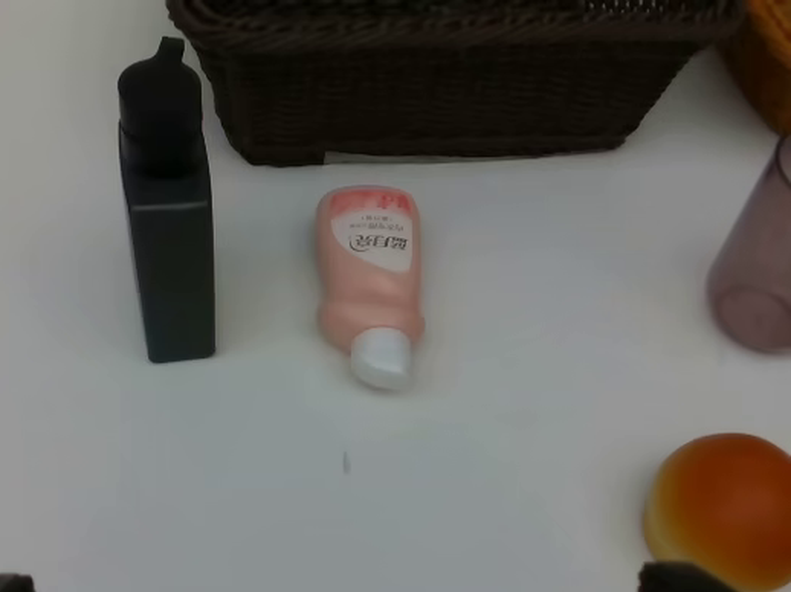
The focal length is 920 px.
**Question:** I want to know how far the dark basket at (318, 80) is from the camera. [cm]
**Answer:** 47.4 centimeters

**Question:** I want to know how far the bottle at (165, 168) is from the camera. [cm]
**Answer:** 36.9 centimeters

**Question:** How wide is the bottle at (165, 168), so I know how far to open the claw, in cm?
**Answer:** 3.3 centimeters

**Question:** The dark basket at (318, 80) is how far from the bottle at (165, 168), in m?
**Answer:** 0.139 meters

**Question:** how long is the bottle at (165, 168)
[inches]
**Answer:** 5.5 inches

